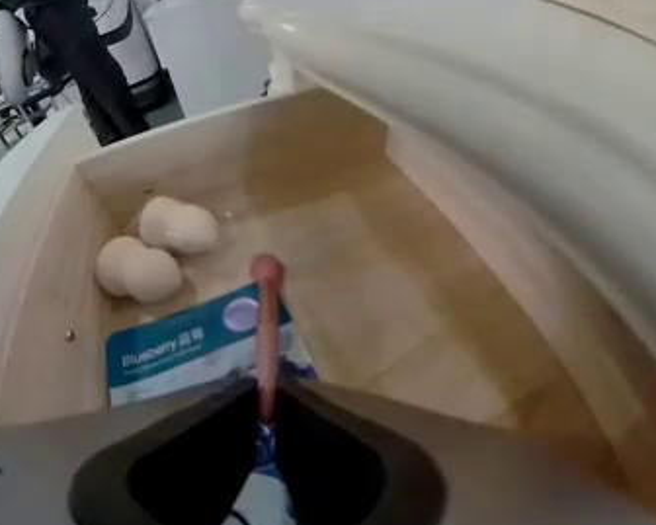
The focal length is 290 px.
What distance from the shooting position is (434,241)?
0.204 meters

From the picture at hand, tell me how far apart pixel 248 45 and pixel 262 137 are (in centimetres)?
73.9

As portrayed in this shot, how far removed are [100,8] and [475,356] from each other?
8.032 feet

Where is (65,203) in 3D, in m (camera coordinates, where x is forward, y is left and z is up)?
(0.136, 0.162, 0.034)

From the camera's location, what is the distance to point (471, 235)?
0.199m

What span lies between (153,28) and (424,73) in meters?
0.878

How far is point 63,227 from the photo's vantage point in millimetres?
131

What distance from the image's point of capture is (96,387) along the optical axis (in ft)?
0.415

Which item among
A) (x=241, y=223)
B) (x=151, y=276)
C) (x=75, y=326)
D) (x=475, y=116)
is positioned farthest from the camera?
(x=241, y=223)

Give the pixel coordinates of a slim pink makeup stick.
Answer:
(264, 311)

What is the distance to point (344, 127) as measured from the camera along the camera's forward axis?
22.6 cm

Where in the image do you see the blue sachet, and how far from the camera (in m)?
[164, 348], 0.156 m

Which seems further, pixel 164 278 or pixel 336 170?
pixel 336 170

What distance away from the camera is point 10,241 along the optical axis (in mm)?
91

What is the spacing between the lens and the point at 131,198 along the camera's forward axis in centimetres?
19.1

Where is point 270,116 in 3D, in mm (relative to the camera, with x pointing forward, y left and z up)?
(194, 39, 106)

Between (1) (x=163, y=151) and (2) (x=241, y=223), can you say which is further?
(2) (x=241, y=223)

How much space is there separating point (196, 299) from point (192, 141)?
4.42 inches

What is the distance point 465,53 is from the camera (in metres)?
0.065

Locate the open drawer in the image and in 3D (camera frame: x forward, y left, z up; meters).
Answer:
(444, 311), at (0.174, -0.069, -0.029)
